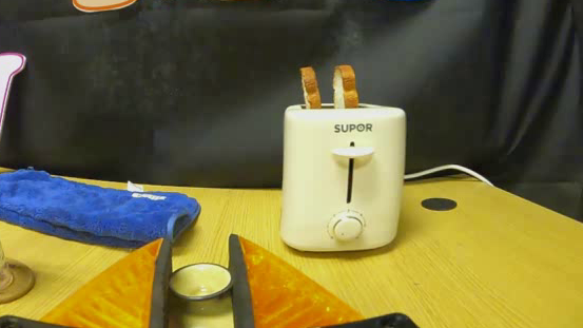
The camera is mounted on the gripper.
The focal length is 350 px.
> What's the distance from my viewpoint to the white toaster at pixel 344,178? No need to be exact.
14 in
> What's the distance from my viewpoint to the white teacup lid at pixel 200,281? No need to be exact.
5 in
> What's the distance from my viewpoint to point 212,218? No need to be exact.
19 in
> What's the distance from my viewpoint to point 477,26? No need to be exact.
23 in
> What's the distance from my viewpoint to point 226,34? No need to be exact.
22 in
